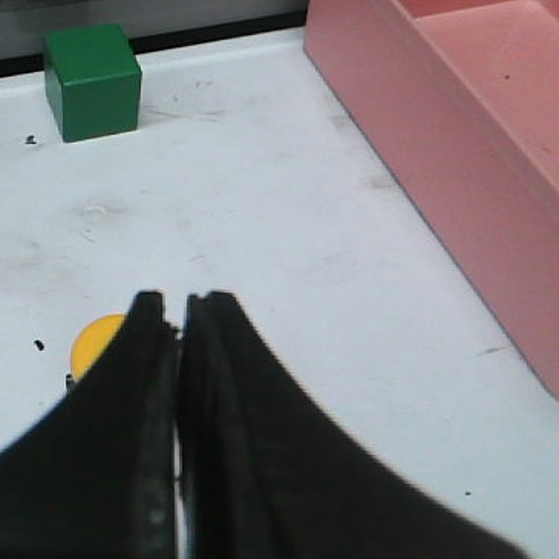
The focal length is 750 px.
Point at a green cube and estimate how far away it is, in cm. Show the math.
Position in the image: (91, 63)
Opposite edges: (82, 28), (103, 135)
Apparent size = √((103 − 82)² + (135 − 28)²) = 109 px
Actual size ≈ 6.6 cm
Depth = focal length × actual size / apparent size = 750 × 6.6 / 109 = 45.4 cm
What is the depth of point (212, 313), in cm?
11.2
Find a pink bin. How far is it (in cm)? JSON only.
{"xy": [495, 28], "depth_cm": 58.7}
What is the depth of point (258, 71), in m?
0.526
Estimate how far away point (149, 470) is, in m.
0.072
